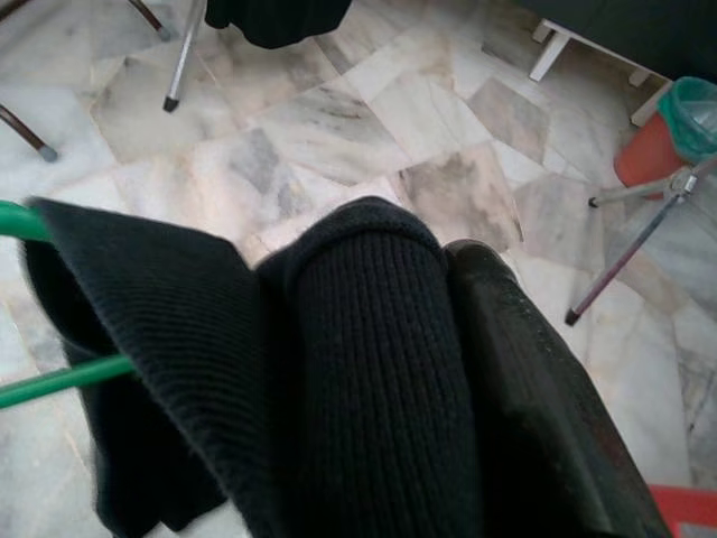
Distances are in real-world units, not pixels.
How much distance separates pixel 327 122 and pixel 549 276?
69.5cm

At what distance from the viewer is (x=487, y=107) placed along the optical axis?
1413mm

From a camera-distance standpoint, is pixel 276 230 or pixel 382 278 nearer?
pixel 382 278

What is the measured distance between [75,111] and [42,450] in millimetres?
715

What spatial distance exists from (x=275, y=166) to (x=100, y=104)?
0.419 meters

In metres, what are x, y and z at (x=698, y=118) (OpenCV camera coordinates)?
(0.940, -0.408, 1.256)

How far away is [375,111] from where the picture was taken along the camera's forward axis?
127.1 centimetres

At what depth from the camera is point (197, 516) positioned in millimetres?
157

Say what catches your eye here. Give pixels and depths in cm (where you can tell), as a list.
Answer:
- black garment (359,369): 5.8 cm
- green hanger (56,381)

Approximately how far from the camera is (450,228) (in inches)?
44.76

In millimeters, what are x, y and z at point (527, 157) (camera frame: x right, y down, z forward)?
(496, -319, 1342)

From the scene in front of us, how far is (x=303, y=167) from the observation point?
3.631 feet

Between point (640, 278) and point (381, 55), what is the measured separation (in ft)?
3.246

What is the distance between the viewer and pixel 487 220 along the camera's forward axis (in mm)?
1183

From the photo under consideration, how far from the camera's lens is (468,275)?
0.076m

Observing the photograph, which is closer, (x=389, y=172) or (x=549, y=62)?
(x=389, y=172)

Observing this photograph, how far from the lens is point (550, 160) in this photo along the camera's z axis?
4.480 ft
